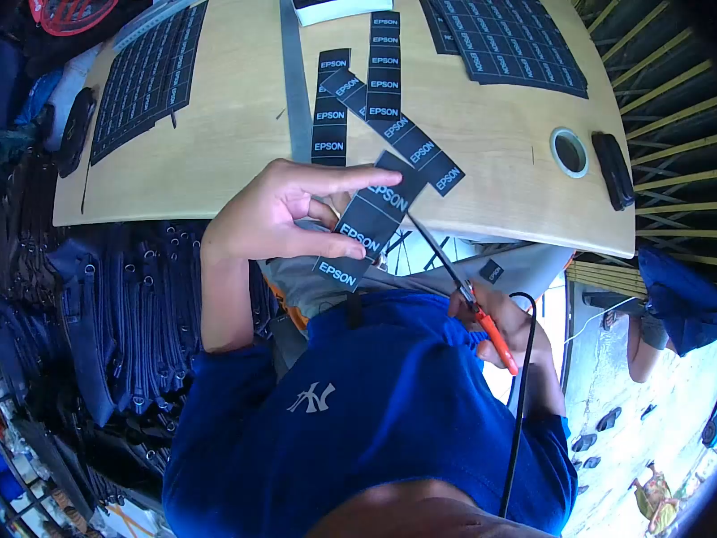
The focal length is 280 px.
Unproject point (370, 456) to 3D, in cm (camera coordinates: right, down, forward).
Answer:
(1.1, 13.4, 16.4)

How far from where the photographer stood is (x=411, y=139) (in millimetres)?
274

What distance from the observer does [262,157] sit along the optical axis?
290 mm

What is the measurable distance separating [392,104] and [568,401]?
1.573m

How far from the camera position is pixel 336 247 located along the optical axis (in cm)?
20.1

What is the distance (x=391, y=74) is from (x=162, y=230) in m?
0.622

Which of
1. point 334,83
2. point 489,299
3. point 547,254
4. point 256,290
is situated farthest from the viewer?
point 256,290

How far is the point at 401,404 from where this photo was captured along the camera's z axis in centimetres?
22.3

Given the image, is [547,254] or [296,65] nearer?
[296,65]

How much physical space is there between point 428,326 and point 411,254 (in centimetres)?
57.2

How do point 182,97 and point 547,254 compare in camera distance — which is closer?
point 182,97

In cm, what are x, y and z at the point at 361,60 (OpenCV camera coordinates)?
(0.8, -25.8, 27.0)

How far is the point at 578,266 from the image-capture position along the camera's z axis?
861 millimetres

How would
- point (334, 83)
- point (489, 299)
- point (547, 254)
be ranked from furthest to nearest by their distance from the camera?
1. point (547, 254)
2. point (334, 83)
3. point (489, 299)

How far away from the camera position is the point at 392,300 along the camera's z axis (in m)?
0.500

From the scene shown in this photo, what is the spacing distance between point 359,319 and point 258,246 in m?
0.318

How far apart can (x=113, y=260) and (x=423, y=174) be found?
62.4 cm

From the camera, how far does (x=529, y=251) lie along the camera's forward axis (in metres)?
0.507

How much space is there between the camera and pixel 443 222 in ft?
0.917

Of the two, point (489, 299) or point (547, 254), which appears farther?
point (547, 254)

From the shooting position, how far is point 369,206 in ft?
0.648

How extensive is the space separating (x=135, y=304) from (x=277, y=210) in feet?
1.710

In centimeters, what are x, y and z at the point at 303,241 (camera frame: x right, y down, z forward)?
(-4.0, -2.0, 19.5)
